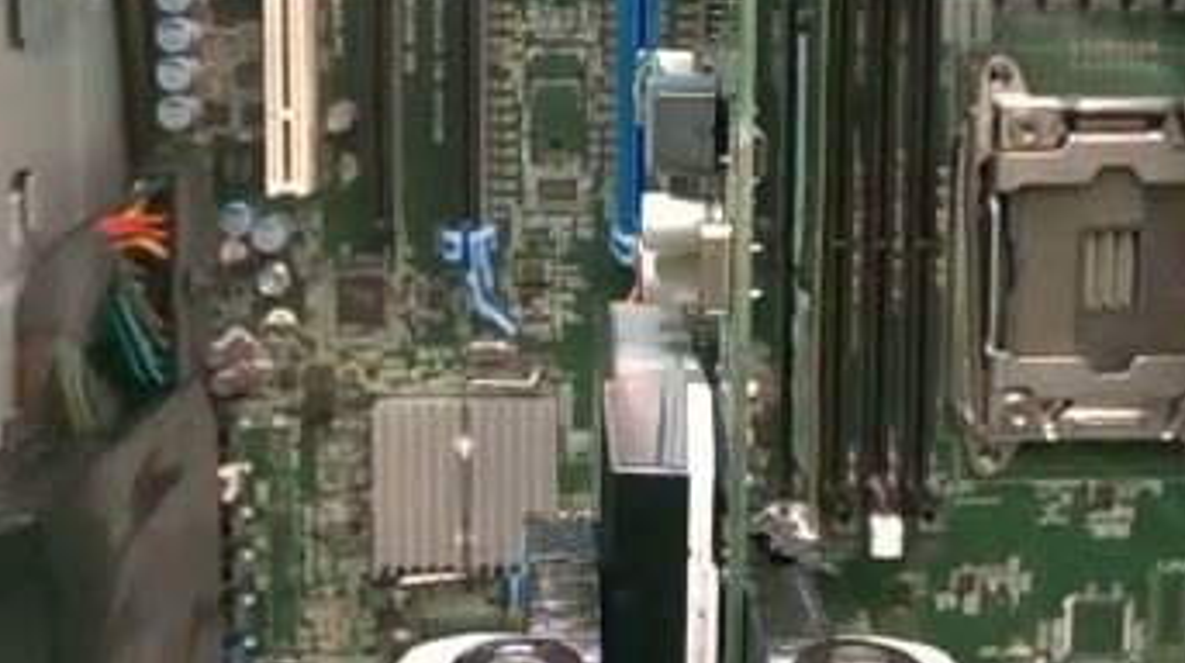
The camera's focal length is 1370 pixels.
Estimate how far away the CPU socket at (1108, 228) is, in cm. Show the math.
True size: about 8.4 cm
Edge pixels: (1108, 98), (1108, 440)
Size in the image = 440 - 98 = 342 px
Distance from the camera = focal length * true size / size in the image = 1370 * 8.4 / 342 = 33.6 cm
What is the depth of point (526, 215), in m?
0.329
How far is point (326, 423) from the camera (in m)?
0.332
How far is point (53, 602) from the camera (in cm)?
22.1
